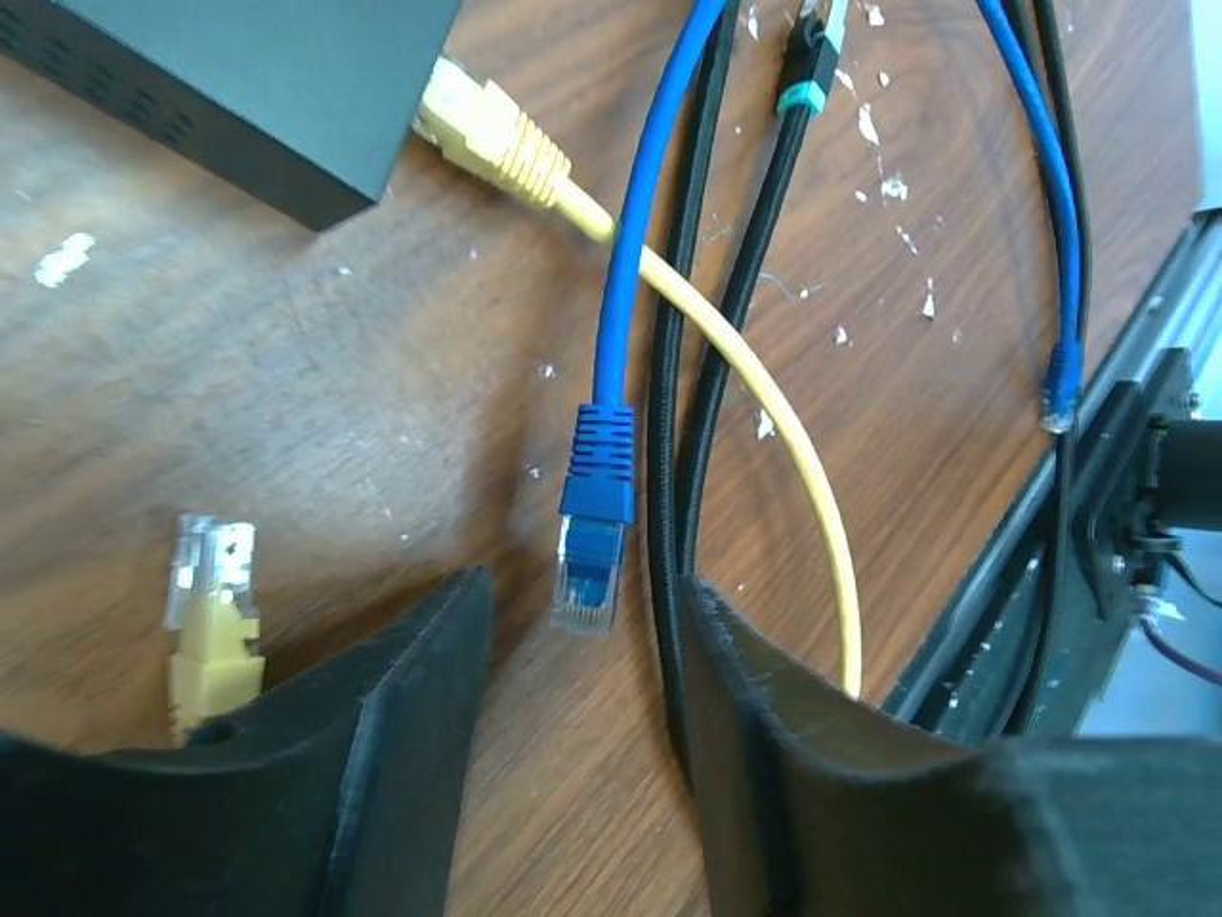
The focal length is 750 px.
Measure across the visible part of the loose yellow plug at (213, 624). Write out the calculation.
Real span ≈ 1.6 cm
Opposite edges: (165, 627), (260, 623)
Span in pixels = √((260 − 165)² + (627 − 623)²) = 95 px
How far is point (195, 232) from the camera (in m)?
0.116
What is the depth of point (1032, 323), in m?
0.335
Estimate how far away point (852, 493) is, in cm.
24.4
